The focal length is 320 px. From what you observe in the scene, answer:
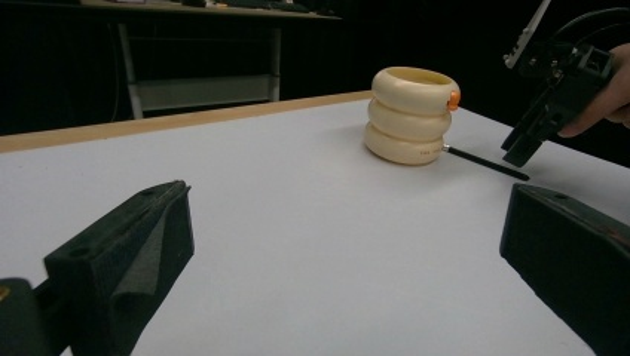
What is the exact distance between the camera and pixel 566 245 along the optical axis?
0.07 metres

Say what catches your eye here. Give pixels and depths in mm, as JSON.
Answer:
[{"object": "pot", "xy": [410, 114], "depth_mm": 360}]

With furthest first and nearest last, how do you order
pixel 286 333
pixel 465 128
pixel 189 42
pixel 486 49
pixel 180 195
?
pixel 189 42 > pixel 486 49 > pixel 465 128 > pixel 286 333 > pixel 180 195

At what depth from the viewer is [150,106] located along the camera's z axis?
158.5cm

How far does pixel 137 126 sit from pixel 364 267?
390mm

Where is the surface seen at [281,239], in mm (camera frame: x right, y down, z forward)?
(-28, 50, 265)

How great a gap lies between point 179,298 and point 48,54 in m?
1.51

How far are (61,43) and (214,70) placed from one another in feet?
2.08

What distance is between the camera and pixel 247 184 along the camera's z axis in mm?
330

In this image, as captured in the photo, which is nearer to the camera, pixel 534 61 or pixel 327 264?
pixel 327 264

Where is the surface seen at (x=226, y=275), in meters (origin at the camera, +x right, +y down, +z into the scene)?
(-0.063, 0.069, 0.229)

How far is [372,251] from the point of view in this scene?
0.867 ft

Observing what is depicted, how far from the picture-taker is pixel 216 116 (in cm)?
50.0

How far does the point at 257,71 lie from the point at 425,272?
1.73 m

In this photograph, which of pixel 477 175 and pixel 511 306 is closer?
pixel 511 306

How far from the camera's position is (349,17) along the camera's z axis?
1404 millimetres

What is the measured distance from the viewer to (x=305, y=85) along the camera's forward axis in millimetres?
2034

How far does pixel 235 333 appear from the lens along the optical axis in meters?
0.19
